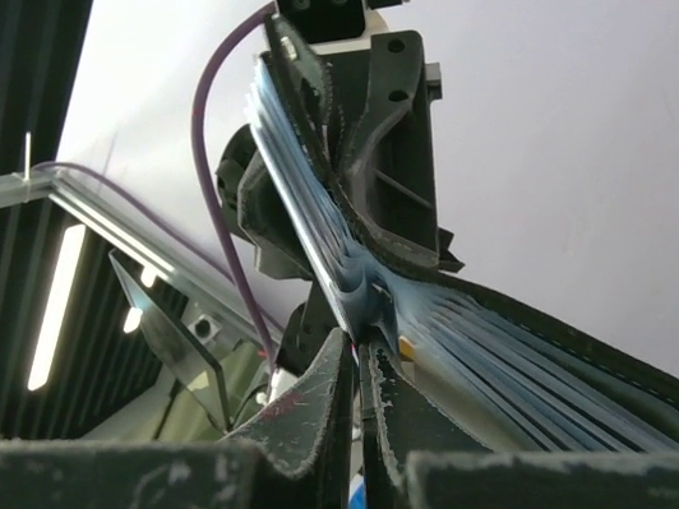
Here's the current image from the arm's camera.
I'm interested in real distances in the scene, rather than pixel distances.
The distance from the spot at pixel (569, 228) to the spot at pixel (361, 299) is 508 mm.
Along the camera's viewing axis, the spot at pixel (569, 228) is 586 mm out.
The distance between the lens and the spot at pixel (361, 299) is 142 mm.
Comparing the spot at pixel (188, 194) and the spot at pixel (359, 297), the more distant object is the spot at pixel (188, 194).
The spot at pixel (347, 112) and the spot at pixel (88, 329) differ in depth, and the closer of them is the spot at pixel (347, 112).
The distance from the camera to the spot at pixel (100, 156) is 840 mm.
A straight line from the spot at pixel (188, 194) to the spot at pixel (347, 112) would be 590 mm long.
